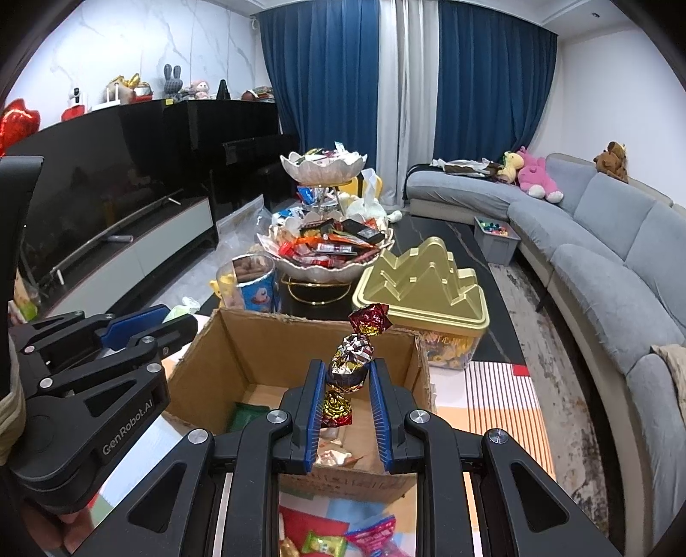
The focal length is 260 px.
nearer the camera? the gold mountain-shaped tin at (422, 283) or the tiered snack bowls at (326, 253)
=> The gold mountain-shaped tin.
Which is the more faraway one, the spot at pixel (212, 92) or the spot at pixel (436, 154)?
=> The spot at pixel (436, 154).
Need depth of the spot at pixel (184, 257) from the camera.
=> 1561 millimetres.
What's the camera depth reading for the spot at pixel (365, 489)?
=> 175 millimetres.
